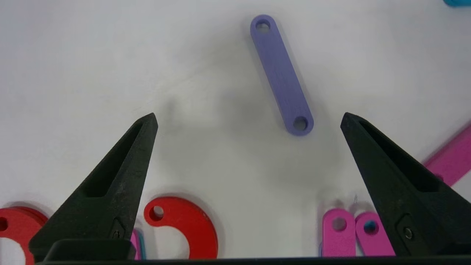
The purple strip has a width of 1.9 cm.
The overall length of the purple strip works out to 8.8 cm.
The purple strip sits 16.1 cm from the camera.
The purple strip at pixel (281, 74) and the red C-curve at pixel (184, 230) are 12.3 cm apart.
